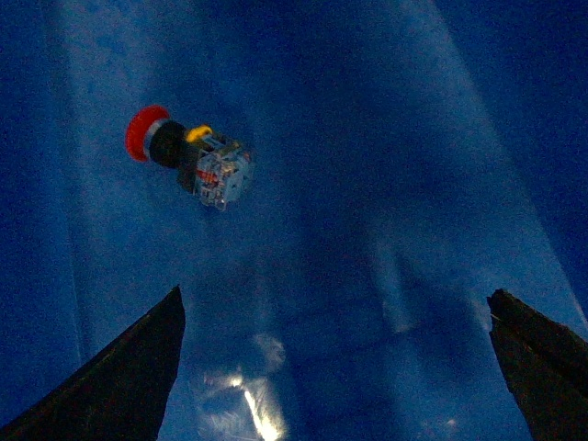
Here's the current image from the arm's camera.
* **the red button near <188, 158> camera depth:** 7.6 in.
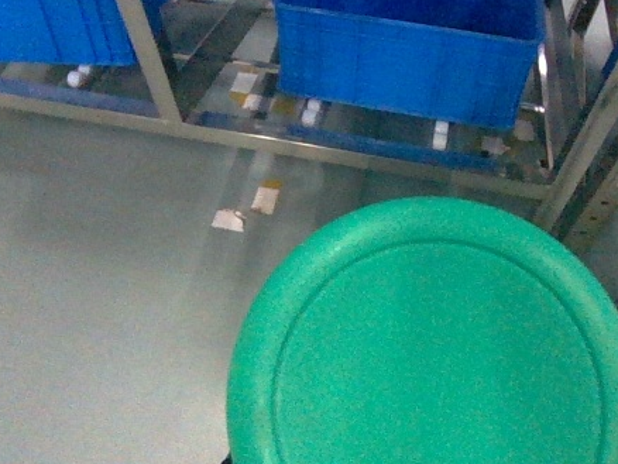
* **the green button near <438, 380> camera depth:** 2.6 in.
